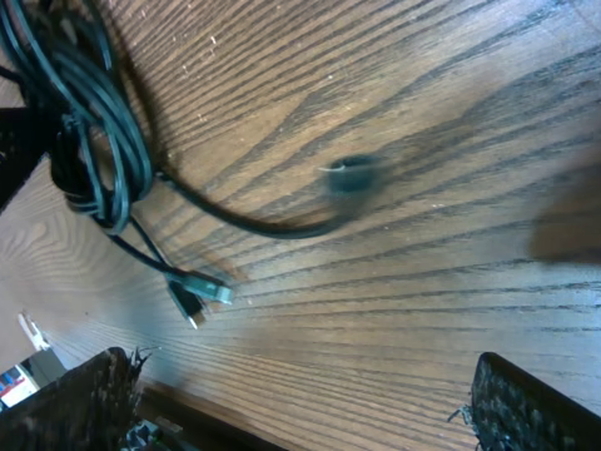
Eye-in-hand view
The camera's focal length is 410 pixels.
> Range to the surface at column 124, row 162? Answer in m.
~0.198 m
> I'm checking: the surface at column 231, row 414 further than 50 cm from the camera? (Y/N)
N
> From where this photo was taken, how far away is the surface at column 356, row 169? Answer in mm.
~129 mm
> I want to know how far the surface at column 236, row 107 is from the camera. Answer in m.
~0.150 m
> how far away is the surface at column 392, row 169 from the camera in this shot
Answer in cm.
~12.1 cm
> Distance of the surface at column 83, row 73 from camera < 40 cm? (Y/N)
Y
